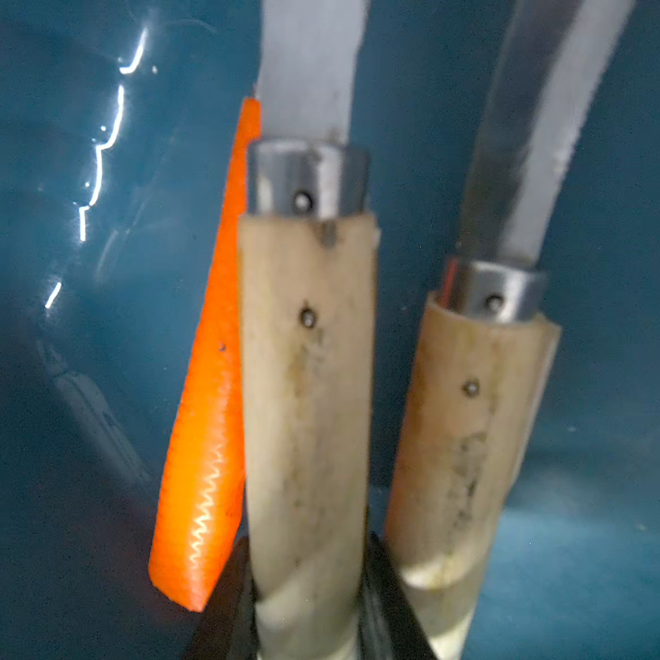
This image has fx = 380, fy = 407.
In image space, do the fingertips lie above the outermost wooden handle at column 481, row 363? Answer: No.
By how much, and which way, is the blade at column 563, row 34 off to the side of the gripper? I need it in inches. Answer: Estimate: 1.4 inches to the right.
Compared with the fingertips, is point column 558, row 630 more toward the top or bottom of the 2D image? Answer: Point column 558, row 630 is nearer the bottom of the 2D image than the fingertips.
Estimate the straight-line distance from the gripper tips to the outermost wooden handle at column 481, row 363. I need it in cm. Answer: The outermost wooden handle at column 481, row 363 is 6.4 centimetres away.
